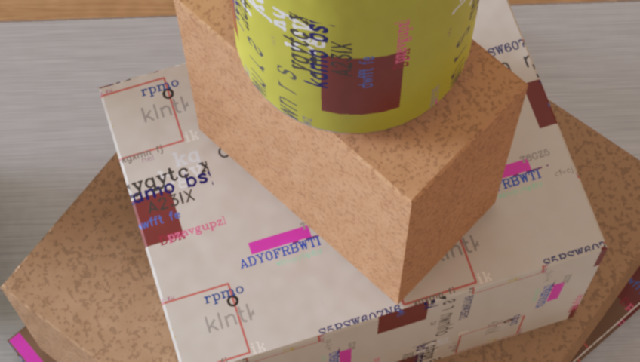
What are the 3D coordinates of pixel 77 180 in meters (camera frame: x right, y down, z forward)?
(-0.114, 0.000, 0.764)

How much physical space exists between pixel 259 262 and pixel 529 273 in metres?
0.089

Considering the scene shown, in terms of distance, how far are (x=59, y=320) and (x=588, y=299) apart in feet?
0.659

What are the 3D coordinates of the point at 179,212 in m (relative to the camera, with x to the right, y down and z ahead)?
(-0.047, 0.010, 0.541)

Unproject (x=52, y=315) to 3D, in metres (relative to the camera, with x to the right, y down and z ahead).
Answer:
(-0.101, 0.051, 0.617)

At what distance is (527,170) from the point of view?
0.546 m

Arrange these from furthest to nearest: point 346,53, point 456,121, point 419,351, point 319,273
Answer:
point 419,351 > point 319,273 > point 456,121 > point 346,53

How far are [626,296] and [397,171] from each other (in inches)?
11.95

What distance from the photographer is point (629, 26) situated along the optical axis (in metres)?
0.791

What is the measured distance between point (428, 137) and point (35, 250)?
23.2 centimetres

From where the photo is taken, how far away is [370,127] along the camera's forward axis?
1.431 ft

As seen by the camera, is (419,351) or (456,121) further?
(419,351)

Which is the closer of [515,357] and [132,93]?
[132,93]

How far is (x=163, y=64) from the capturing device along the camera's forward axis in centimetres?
78.5

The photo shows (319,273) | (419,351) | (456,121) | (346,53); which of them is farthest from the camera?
(419,351)

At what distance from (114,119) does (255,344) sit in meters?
0.093

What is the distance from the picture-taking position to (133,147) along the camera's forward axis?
1.802 feet

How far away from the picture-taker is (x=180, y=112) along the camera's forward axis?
554 mm

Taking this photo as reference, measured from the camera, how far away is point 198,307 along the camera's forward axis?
0.529 m

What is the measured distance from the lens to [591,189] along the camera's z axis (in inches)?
24.93

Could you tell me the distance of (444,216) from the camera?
1.597 ft

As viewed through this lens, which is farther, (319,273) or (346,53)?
(319,273)

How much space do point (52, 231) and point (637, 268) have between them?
0.845ft
